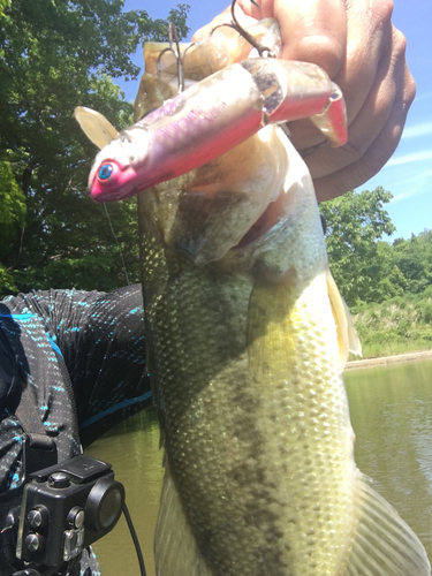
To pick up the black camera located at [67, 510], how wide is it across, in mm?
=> Best guess: 63 mm.
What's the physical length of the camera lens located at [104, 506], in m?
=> That's around 0.037 m.
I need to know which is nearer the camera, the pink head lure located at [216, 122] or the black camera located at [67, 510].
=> The pink head lure is closer to the camera.
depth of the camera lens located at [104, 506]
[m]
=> Close to 0.533 m.
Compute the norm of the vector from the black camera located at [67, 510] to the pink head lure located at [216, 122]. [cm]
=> Best guess: 28.8 cm.
